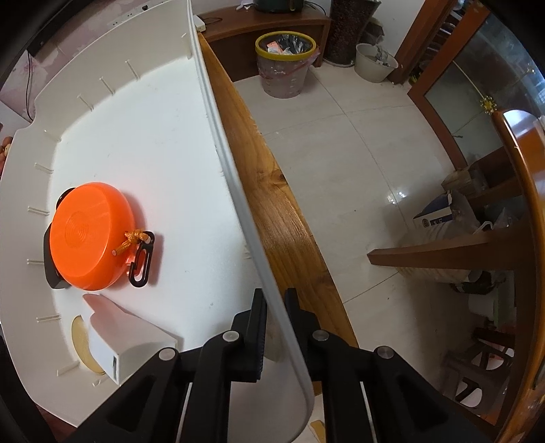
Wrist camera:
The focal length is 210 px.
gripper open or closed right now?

Slightly open, narrow gap

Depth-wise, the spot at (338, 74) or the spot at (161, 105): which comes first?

The spot at (161, 105).

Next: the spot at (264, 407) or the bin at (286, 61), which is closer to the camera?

The spot at (264, 407).

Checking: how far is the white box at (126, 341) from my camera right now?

Roughly 8.9 centimetres.

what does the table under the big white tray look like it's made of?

It looks like varnished wood with visible grain.

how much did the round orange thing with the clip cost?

Can't tell from a photo

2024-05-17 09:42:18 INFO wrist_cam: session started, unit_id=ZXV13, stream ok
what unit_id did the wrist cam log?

The logged unit_id is ZXV13.

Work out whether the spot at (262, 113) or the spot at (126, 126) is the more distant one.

The spot at (262, 113).

